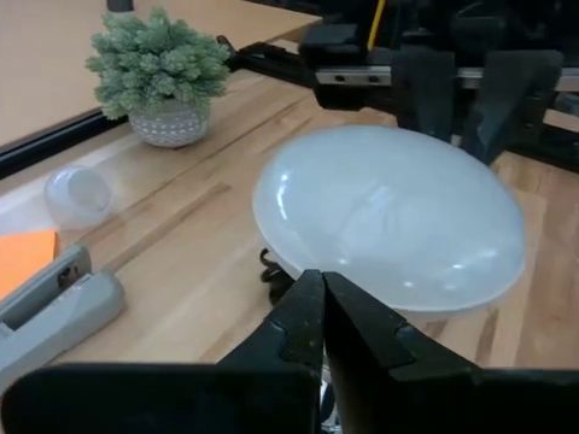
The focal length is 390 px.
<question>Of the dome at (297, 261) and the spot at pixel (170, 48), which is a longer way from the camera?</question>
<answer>My answer is the spot at pixel (170, 48).</answer>
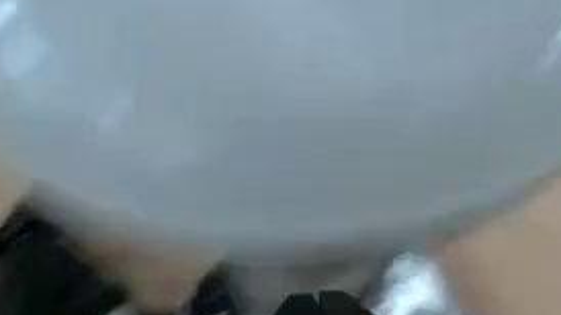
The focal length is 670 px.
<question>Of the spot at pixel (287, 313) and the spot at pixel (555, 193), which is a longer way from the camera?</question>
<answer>My answer is the spot at pixel (555, 193).</answer>
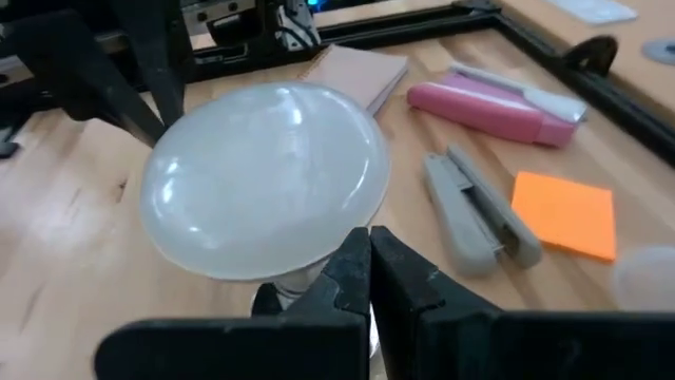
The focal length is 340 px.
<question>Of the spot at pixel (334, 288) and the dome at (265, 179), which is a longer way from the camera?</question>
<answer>My answer is the dome at (265, 179).</answer>
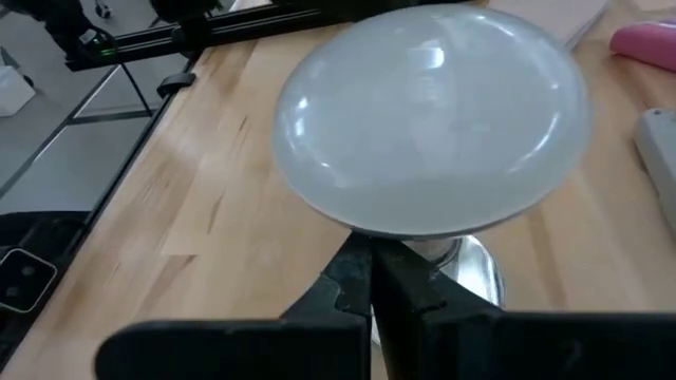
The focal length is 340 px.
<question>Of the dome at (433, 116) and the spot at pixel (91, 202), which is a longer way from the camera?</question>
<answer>My answer is the spot at pixel (91, 202).</answer>
